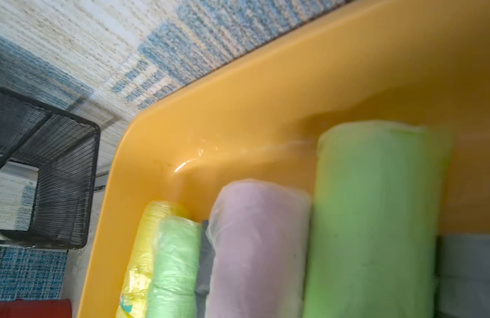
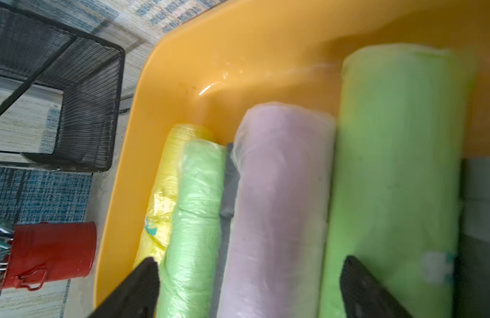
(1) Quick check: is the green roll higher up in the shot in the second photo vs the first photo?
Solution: yes
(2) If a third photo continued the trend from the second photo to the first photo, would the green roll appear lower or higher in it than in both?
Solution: lower
